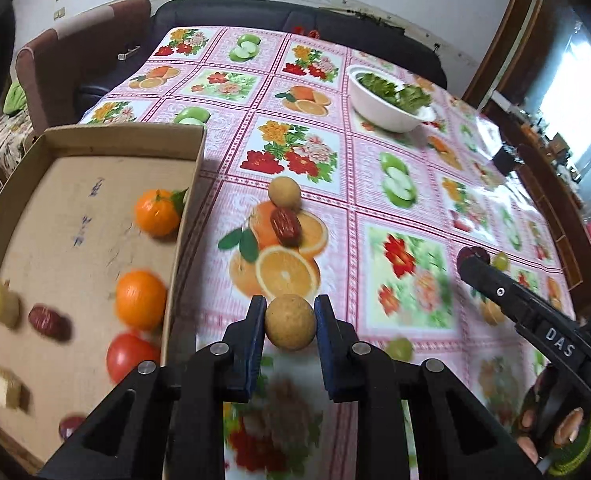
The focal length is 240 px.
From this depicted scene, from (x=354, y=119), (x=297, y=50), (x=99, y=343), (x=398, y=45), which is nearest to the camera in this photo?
(x=99, y=343)

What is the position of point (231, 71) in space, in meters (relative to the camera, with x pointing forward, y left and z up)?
(0.315, 0.101, 0.271)

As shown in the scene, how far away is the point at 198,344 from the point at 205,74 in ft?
1.24

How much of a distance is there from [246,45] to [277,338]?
18.17 inches

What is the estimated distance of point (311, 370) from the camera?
0.461 ft

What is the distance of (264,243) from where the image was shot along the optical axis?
18.2 cm

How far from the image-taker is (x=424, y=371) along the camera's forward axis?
6.3 cm

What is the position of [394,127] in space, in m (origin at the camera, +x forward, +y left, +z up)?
(0.299, -0.140, 0.159)

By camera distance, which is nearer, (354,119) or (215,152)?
(215,152)

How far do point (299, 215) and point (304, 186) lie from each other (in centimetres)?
3.6

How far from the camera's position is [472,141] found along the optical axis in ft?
1.35

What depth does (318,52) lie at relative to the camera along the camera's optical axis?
1.173 ft

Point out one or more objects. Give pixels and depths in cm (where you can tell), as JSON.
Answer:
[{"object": "box", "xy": [104, 146], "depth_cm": 17.4}, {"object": "tan longan", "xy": [290, 322], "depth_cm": 10.1}, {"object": "bench", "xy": [262, 21]}]

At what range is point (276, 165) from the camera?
229mm

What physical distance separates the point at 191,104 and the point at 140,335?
269mm

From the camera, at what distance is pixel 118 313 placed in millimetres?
104

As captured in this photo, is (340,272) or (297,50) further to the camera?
(297,50)

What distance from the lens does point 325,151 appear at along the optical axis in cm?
25.5
